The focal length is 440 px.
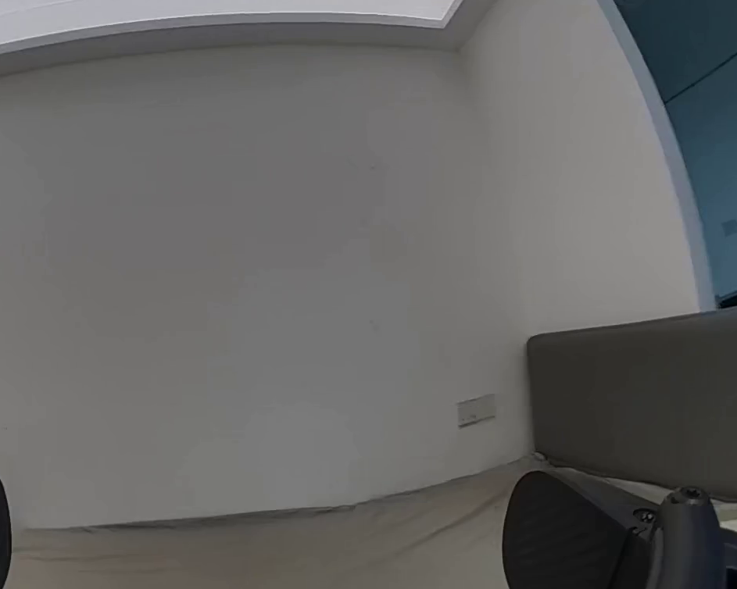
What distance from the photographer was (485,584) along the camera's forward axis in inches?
34.43

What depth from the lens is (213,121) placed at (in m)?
1.52

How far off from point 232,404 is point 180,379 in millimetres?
194

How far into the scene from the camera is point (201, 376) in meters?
1.40

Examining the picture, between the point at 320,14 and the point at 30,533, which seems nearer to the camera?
the point at 30,533

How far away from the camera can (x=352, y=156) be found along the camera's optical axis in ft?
5.52

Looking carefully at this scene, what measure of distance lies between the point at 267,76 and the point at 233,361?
1.14 m

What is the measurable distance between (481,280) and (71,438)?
1.64 m

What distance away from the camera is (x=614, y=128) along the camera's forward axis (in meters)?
1.25

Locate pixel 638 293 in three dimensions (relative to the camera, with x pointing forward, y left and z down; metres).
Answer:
(1.278, -0.864, 0.013)

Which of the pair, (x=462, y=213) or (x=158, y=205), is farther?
(x=462, y=213)

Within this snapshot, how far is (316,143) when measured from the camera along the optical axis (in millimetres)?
1644

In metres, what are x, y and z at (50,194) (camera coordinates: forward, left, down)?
(1.288, 1.136, -0.355)

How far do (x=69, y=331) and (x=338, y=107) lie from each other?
134.5cm

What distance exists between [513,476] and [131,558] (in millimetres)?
1311

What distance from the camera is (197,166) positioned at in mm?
1483

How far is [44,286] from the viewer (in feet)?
4.10

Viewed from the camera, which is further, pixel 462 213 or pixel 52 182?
pixel 462 213

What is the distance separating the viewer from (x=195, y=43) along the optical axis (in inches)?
59.23

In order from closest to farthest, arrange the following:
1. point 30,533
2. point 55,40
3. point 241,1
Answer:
1. point 30,533
2. point 55,40
3. point 241,1

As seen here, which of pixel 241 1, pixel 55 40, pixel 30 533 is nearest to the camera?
pixel 30 533

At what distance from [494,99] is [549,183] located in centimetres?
48.1

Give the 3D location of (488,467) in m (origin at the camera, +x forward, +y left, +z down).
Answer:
(1.699, -0.507, 0.688)
